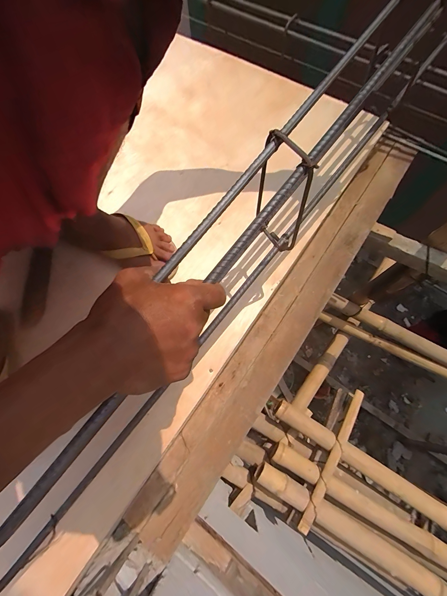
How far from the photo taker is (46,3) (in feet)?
0.509

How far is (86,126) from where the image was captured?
0.770 feet

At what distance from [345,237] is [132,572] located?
2.232 ft

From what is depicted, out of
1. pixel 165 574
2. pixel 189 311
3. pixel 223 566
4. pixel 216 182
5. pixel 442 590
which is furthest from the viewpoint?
pixel 442 590

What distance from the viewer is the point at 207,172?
58.3cm

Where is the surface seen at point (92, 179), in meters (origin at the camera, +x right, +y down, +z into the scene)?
(-0.140, -0.127, 0.292)

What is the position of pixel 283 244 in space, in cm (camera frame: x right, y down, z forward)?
(8.2, -7.4, 37.5)

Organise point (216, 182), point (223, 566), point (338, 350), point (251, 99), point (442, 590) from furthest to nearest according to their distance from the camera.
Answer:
1. point (338, 350)
2. point (442, 590)
3. point (251, 99)
4. point (216, 182)
5. point (223, 566)

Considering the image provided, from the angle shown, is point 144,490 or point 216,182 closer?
point 144,490

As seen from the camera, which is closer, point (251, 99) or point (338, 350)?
point (251, 99)

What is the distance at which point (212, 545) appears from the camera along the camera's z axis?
0.439 meters

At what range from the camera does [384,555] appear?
0.763 m

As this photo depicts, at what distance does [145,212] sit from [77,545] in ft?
1.840

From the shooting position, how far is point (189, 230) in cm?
54.7

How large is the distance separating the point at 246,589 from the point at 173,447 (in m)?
0.239

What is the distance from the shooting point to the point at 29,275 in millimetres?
470

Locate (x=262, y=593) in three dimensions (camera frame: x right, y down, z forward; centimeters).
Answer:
(6.2, 46.0, 42.6)

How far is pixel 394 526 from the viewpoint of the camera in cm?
78.6

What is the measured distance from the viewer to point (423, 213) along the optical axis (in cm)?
76.5

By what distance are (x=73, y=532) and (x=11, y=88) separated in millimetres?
489

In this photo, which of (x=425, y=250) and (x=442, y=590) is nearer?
(x=425, y=250)

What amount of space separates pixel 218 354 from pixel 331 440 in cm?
62.3

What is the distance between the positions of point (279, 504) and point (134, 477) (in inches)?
26.71
